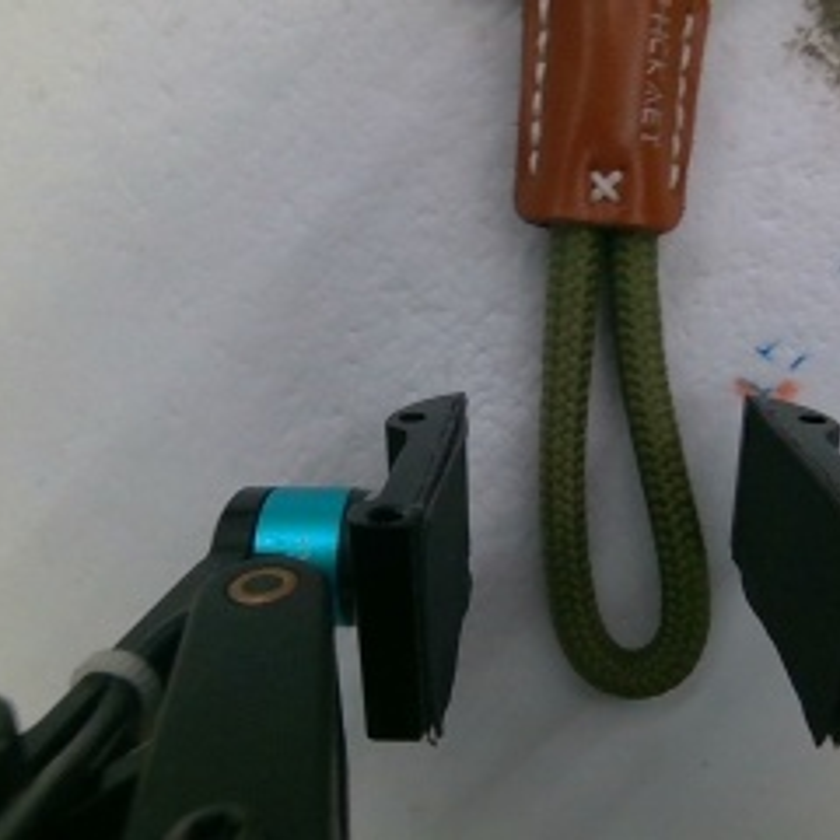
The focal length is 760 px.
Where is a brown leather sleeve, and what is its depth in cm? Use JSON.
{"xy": [610, 50], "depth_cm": 9.3}
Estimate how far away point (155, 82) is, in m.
0.11
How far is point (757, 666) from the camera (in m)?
0.12
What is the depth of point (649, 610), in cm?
11.8
